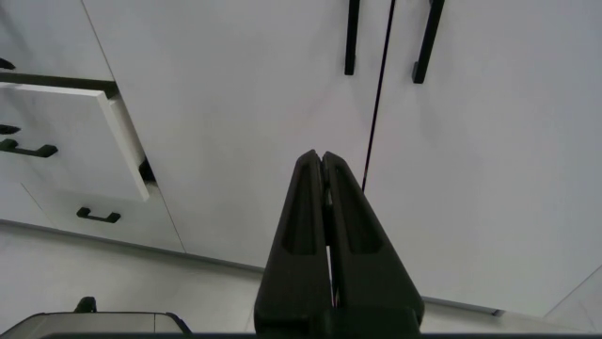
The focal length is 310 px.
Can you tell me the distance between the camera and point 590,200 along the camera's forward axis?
454 millimetres

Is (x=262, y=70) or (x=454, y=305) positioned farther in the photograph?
(x=454, y=305)

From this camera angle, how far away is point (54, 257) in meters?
0.830

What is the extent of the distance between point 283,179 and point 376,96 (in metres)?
0.212

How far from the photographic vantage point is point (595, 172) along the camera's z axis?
1.391 ft

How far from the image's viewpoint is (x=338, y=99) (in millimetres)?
422

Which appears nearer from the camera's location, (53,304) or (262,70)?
(262,70)

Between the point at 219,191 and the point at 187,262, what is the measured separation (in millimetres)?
344

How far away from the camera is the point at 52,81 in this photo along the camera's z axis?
1.657 feet

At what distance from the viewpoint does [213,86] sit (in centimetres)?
44.3

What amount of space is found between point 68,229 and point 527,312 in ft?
3.626

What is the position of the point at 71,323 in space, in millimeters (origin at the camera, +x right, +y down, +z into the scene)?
(-367, 247, 496)

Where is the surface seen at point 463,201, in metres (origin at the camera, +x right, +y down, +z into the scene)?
(0.269, 0.051, 0.498)

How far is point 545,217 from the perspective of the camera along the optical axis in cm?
49.0

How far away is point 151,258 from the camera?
2.705 feet

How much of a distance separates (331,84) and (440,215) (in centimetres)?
29.9

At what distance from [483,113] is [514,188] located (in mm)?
150

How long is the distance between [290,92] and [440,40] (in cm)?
19.7

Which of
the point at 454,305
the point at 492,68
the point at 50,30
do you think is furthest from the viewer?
the point at 454,305

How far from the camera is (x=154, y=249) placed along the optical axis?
842 millimetres

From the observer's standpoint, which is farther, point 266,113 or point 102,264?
point 102,264

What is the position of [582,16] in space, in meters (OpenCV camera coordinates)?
(0.295, -0.160, 0.315)

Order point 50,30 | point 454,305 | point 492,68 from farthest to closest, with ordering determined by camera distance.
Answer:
point 454,305 > point 50,30 > point 492,68
